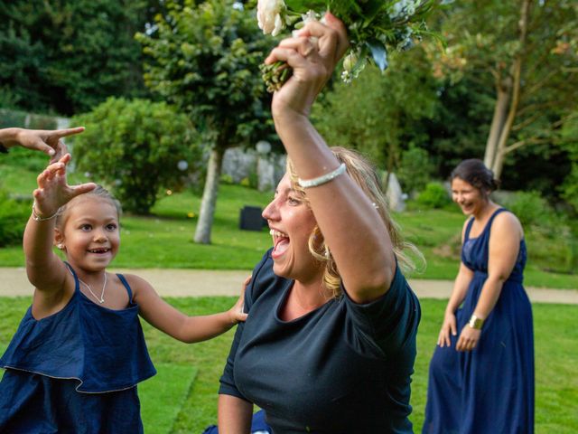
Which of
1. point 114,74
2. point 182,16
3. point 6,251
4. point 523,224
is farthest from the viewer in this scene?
point 114,74

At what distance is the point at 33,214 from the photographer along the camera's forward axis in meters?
2.51

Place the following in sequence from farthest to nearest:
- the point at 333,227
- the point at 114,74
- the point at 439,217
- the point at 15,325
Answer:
the point at 114,74
the point at 439,217
the point at 15,325
the point at 333,227

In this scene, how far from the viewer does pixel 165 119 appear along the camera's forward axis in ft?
61.0

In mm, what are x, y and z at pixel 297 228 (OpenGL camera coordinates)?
(28, -37, -2180)

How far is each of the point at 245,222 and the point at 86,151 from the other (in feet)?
15.4

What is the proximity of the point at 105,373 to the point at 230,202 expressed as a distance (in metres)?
22.1

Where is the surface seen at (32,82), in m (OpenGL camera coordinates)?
(-13.10, 6.86, -34.12)

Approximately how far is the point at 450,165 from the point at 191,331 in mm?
36119

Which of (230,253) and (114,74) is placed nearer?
(230,253)

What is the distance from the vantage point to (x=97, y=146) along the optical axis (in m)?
17.9

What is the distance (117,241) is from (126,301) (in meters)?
0.28

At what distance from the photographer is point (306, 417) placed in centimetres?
207

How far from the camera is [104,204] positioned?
9.85 feet

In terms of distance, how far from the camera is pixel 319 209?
5.13ft

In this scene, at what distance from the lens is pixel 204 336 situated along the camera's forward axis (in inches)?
121

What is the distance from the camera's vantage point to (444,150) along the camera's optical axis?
120 ft

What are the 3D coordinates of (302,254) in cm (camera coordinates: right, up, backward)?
(5, -12, -221)

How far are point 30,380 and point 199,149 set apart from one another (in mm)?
16525

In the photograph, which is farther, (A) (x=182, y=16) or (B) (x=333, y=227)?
(A) (x=182, y=16)

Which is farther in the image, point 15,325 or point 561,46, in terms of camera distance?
point 561,46

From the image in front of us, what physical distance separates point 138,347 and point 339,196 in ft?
6.00

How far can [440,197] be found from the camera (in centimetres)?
3156
